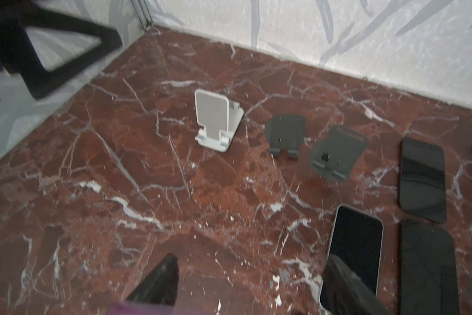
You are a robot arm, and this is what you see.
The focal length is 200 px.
grip width for the phone at (422, 191) - 78mm
camera-to-phone at (422, 191) distance - 342mm
length (the phone at (422, 191)) - 143mm
